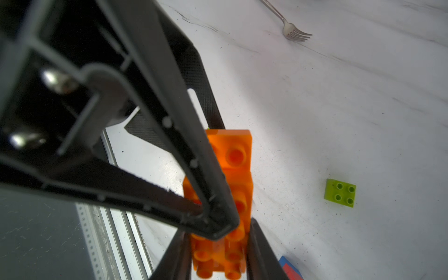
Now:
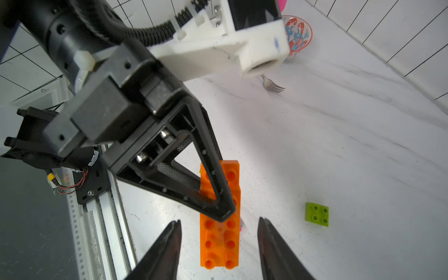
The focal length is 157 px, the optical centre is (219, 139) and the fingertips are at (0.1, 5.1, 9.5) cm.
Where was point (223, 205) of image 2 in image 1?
[217, 217]
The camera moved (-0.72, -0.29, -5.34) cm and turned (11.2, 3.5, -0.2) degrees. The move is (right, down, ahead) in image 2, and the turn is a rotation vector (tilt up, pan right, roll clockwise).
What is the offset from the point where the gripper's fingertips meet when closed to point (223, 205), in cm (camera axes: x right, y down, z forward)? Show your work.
Same point in image 1: (217, 217)
Lens distortion: small
With the camera's turn undone = (217, 217) rotated by (-11.2, -3.5, 0.2) degrees = (206, 260)
Shift in y = 260 - 205 = 55 px
Pixels from centre = 260 - 139 = 121 px
Depth = (focal length * move down - pixels from centre * move ahead) / shift = (157 * (-0.29) - 121 * (-5.34)) / 55 = (-45.53 - (-646.14)) / 55 = 600.61 / 55 = 10.9 cm
Right of the camera ~ 0.3 cm
Down from the camera ~ 4.3 cm
Offset = (right, down, depth) - fingertips = (0.3, 4.3, 10.9) - (0.1, 5.1, 9.5) = (0.2, -0.8, 1.4) cm
Between the fingers? no
